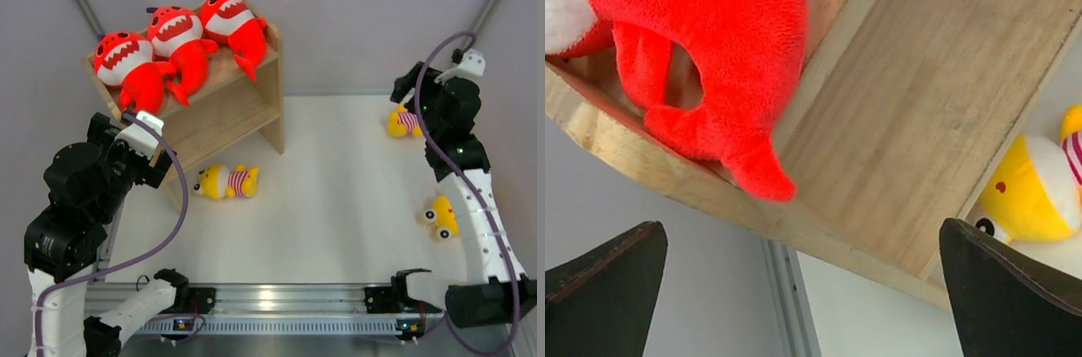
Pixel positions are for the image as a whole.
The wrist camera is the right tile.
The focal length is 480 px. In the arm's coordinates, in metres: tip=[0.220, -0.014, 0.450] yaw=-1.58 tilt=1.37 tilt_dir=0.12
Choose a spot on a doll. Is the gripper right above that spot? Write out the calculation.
Doll: pixel (1081, 170)
Going straight down, the gripper lands at: (984, 328)
Error right in the image: about 0.080 m
Error up in the image: about 0.157 m
Image right, in the arm's axes = (cos(yaw), sin(yaw)) = (cos(-1.58), sin(-1.58)) = (-0.009, -1.000)
Image up, in the arm's axes = (-sin(yaw), cos(yaw)) = (1.000, -0.009)
Move = error right * image right + error up * image up = 0.080 * (-0.009, -1.000) + 0.157 * (1.000, -0.009) = (0.156, -0.081) m
Target = tip + move = (0.220, -0.014) + (0.156, -0.081) = (0.376, -0.095) m
Distance to move = sqrt(0.156^2 + (-0.081)^2) = 0.176 m
Lined up (within 0.02 m)? 0.176 >= 0.02, so no
